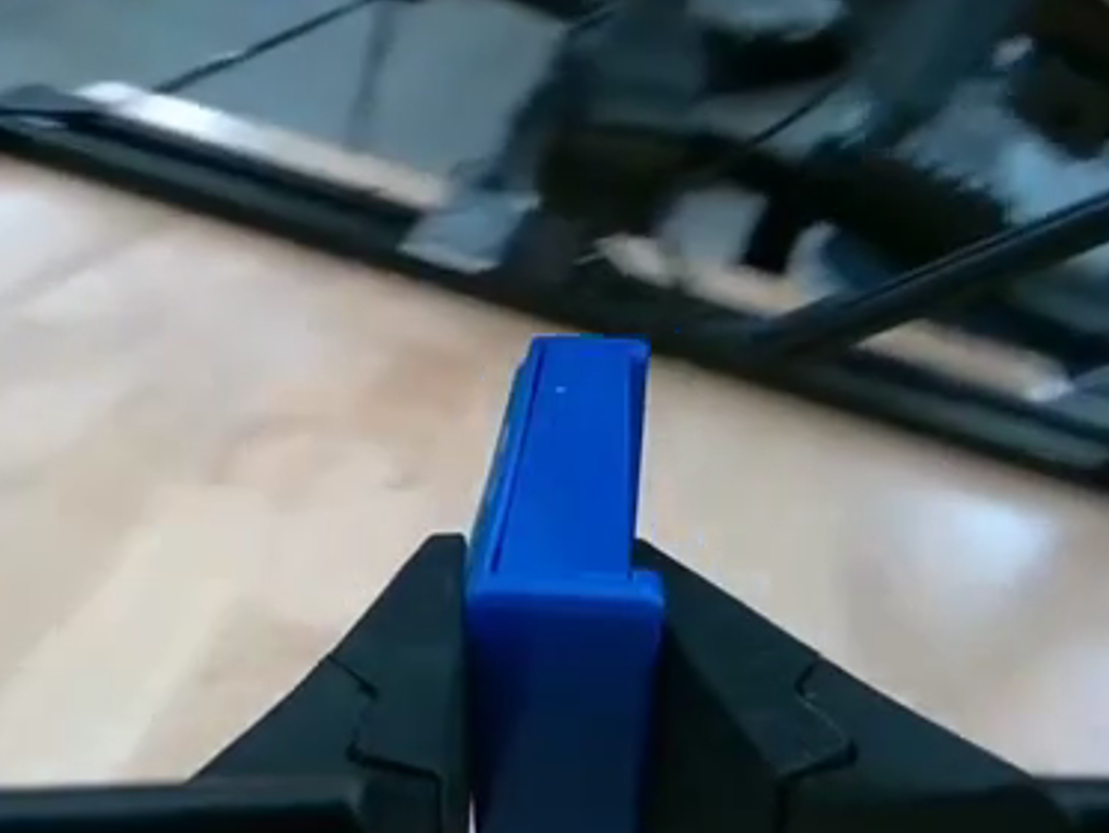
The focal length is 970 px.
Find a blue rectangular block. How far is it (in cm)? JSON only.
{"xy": [560, 599], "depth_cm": 7.9}
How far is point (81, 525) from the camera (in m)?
0.356
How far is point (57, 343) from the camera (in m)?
0.447
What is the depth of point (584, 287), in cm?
57.2
